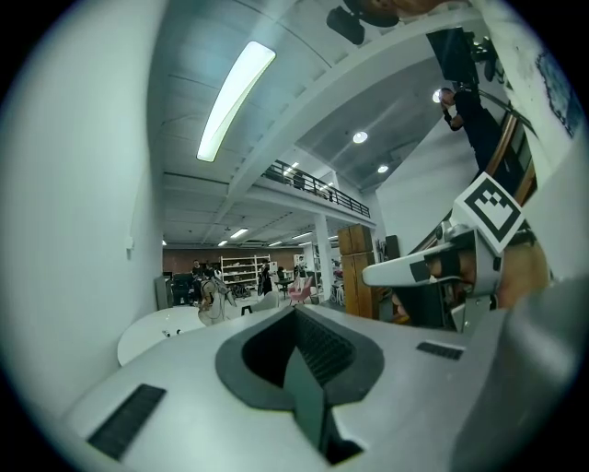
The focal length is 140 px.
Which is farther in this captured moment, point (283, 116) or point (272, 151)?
point (272, 151)

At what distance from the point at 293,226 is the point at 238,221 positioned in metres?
2.167

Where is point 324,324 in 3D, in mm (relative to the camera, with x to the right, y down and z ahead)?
(19, 50, 73)

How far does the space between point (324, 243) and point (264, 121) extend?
10.372ft

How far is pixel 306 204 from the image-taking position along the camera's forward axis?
3.511 metres

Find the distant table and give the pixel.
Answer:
(156, 329)

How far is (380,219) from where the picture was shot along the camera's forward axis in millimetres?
6696

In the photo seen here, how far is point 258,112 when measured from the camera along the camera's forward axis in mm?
1102

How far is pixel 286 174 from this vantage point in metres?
3.621

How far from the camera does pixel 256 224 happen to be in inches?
192.23

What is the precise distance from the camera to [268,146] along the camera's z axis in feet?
4.377

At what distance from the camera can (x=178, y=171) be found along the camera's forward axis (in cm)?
163.5

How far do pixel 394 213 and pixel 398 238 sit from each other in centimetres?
35.0

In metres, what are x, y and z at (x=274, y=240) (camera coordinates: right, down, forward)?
(-0.783, 0.094, 5.985)

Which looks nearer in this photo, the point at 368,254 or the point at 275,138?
the point at 368,254

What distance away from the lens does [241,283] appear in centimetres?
538.6

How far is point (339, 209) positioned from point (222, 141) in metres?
4.137

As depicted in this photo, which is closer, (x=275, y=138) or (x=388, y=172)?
(x=275, y=138)
